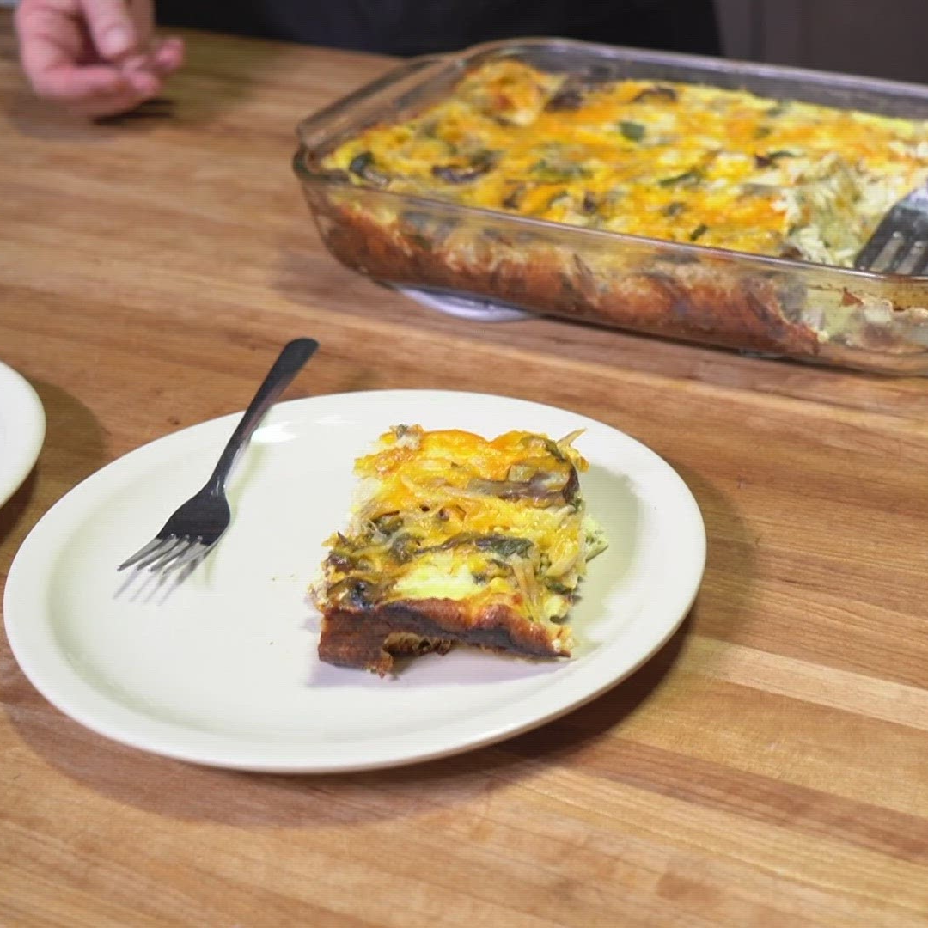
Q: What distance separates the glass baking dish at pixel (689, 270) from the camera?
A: Depth: 86.8 cm.
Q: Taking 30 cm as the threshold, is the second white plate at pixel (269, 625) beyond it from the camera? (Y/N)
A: Y
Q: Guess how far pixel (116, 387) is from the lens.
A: It's roughly 90.2 cm from the lens.
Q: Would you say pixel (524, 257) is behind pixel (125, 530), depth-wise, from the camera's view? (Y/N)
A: Y
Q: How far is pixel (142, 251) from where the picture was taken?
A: The camera is 101.4 cm from pixel (142, 251).
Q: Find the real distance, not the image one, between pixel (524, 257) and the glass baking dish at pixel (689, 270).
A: They're about 7.8 cm apart.
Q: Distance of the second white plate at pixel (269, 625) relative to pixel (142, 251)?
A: Estimated: 33.6 cm.
